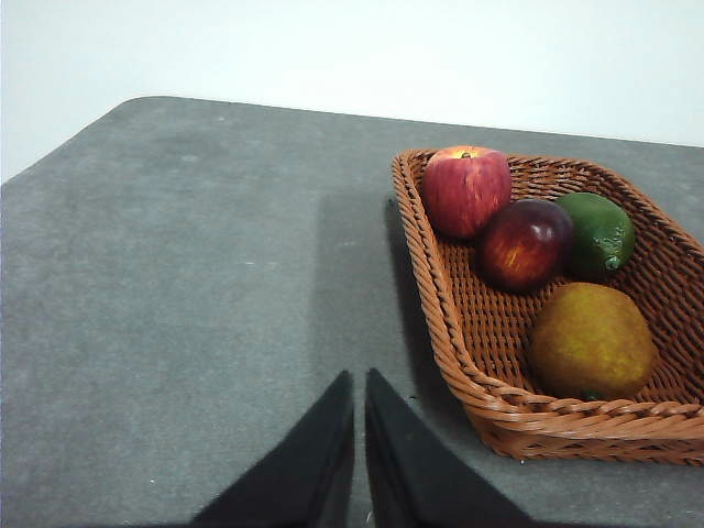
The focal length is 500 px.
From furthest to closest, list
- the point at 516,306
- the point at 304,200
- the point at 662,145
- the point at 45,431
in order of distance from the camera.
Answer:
the point at 662,145
the point at 304,200
the point at 516,306
the point at 45,431

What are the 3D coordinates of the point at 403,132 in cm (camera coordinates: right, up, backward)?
(5.7, 17.7, -66.8)

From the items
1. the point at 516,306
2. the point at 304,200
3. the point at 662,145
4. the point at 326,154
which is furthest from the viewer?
the point at 662,145

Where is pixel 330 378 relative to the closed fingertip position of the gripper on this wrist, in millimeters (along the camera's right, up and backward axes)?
(-18, -35, -157)

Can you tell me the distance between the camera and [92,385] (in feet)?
0.853

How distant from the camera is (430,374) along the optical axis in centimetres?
29.1

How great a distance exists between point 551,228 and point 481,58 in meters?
0.432

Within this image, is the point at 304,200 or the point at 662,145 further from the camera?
the point at 662,145

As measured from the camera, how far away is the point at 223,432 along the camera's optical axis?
0.799 feet

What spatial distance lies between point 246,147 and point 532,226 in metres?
0.356

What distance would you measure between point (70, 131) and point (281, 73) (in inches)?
12.17

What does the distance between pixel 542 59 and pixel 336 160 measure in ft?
1.105

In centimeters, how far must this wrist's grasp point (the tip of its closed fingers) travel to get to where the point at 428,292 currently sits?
14.0

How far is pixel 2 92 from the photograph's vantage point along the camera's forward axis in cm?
66.9

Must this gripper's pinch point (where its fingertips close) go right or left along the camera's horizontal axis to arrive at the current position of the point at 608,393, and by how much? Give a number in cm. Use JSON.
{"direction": "right", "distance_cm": 12.1}

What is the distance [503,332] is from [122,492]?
22.3cm

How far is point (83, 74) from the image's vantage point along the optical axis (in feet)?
2.183

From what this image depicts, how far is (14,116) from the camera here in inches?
27.01

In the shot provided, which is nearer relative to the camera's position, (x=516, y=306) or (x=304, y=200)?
(x=516, y=306)

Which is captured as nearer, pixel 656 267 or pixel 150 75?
pixel 656 267

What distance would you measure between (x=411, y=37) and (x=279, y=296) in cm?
46.6

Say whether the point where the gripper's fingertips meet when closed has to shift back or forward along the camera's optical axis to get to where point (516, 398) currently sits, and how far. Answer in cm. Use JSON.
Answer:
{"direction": "forward", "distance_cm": 7.7}

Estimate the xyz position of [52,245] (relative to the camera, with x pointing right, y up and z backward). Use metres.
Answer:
(-0.223, 0.014, -0.364)

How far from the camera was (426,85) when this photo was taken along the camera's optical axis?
27.32 inches

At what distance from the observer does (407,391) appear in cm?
27.9

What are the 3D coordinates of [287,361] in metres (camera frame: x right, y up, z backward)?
(-0.042, -0.056, -0.289)

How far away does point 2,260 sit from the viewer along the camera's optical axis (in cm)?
34.3
